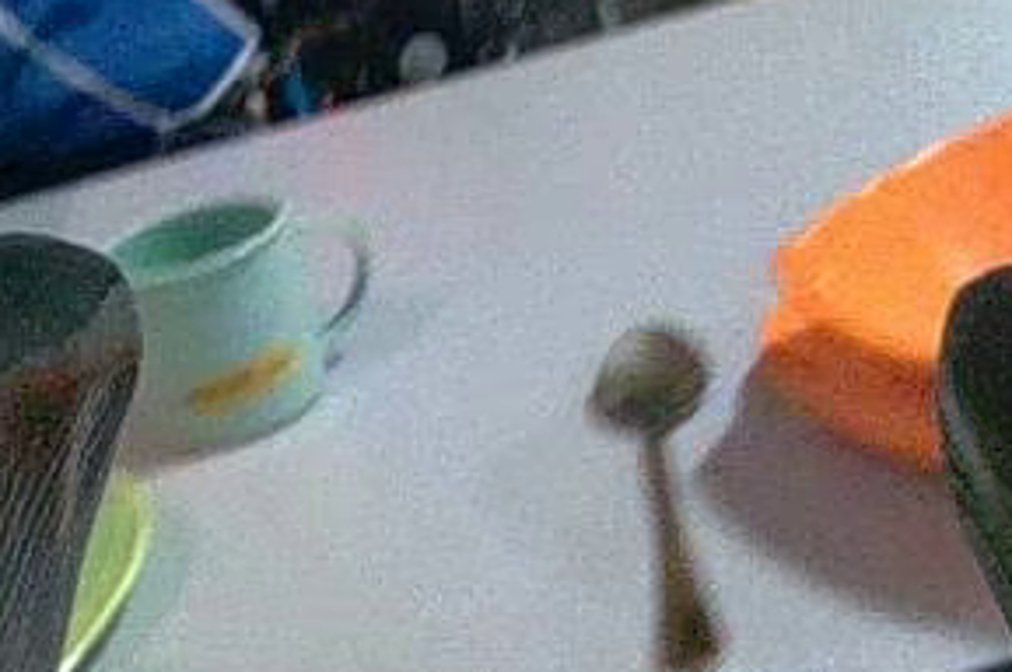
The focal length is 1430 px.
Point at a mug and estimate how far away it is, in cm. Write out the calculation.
Location: (239, 341)
Endpoints: (231, 200), (268, 428)
Size in pixels = √((268 − 231)² + (428 − 200)²) = 231 px
True size ≈ 9.2 cm
Depth = focal length × true size ÷ size in pixels = 1430 × 9.2 ÷ 231 = 57.0 cm
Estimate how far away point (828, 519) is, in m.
0.404
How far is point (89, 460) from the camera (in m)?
0.095
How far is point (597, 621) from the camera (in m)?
0.390
